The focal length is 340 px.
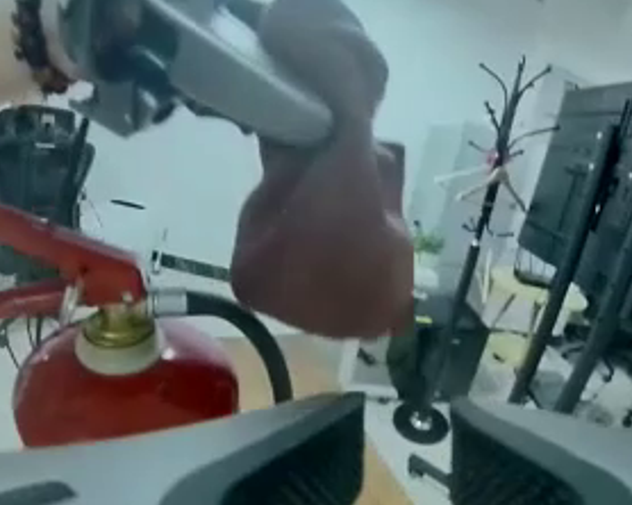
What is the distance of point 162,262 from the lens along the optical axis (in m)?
2.88

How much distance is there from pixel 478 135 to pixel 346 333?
1832mm

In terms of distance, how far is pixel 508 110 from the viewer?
110.9cm

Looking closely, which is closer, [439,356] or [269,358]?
[269,358]

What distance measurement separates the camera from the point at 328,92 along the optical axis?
0.434 feet

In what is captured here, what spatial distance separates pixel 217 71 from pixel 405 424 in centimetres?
174.6

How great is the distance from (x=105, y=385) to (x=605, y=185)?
1066mm

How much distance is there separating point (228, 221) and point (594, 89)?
2.46 metres

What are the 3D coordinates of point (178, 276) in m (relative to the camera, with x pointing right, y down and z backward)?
(-1.117, 0.198, -2.839)

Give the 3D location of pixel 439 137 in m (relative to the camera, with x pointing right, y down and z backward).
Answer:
(0.761, -0.730, -1.992)

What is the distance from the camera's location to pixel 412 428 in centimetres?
153.0

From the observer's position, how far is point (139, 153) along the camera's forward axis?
263.2 centimetres

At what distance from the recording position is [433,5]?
6.437 ft

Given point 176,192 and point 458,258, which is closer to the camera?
point 458,258

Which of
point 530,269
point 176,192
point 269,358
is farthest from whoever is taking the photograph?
point 176,192

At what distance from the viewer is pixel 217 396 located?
0.636 feet

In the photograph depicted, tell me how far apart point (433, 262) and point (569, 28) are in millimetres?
2091

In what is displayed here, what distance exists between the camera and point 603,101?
0.83 metres

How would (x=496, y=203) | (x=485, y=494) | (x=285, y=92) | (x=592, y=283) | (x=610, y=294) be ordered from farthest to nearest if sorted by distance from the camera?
1. (x=496, y=203)
2. (x=592, y=283)
3. (x=610, y=294)
4. (x=285, y=92)
5. (x=485, y=494)

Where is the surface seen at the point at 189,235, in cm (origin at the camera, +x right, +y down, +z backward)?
(-100.3, -12.5, -277.9)

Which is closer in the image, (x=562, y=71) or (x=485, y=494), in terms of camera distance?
(x=485, y=494)

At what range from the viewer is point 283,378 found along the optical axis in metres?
0.23

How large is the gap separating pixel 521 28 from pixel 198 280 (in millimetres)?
3173
